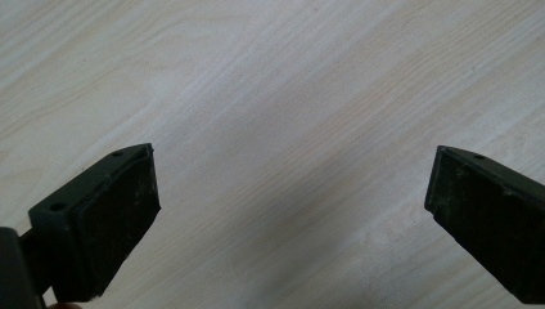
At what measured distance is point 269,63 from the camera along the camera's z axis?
150 millimetres

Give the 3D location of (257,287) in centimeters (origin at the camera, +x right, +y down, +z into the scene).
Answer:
(-0.7, 6.8, 14.0)

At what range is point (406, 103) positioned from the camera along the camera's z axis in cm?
14.2

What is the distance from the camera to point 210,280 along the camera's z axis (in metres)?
0.143

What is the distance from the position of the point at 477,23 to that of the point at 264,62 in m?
0.113

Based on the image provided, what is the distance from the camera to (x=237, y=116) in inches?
5.85

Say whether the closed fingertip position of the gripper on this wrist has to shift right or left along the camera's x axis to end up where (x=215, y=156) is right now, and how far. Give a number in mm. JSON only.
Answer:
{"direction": "left", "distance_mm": 40}

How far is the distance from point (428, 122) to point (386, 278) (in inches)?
3.17

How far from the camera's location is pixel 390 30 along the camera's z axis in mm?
147

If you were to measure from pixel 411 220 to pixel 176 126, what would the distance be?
0.131 m

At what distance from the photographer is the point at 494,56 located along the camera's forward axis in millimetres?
141

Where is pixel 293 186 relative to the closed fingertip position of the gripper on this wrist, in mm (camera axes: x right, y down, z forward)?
(1, 10, 31)

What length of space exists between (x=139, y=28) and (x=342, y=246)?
0.162m

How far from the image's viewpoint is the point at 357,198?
14.0cm

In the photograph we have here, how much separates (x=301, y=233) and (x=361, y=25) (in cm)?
11.4

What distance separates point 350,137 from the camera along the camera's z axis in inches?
5.64

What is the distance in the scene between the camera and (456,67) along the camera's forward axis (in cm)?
14.2

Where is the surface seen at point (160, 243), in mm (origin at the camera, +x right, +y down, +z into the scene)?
(-59, 47, 146)

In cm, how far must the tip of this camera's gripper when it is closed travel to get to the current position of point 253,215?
4.4

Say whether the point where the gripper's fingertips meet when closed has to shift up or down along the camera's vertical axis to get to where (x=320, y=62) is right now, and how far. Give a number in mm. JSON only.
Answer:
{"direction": "up", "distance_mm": 55}

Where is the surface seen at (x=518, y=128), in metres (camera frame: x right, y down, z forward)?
(0.123, -0.013, 0.137)

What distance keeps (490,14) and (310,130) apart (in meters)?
0.111
